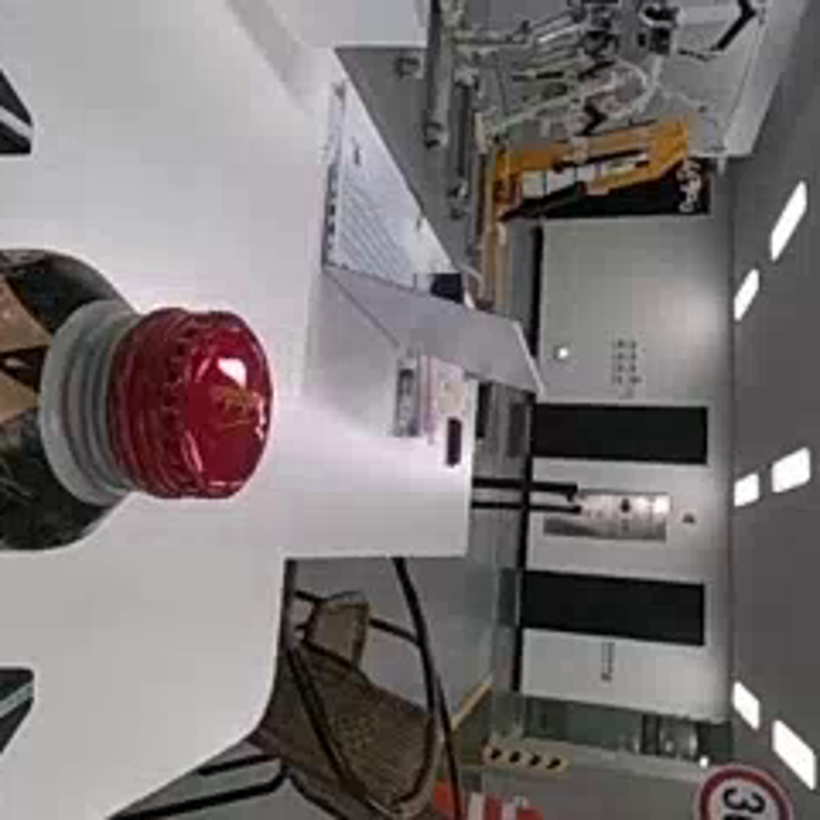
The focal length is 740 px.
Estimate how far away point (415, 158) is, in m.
3.97
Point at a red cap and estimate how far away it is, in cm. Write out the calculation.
Pixel: (193, 374)
Opposite edges: (191, 312), (191, 497)
Size in pixels = 497 − 312 = 185 px
True size ≈ 3.5 cm
Depth = focal length × true size ÷ size in pixels = 740 × 3.5 ÷ 185 = 14.0 cm
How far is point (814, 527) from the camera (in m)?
5.67
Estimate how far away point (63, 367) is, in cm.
13.9
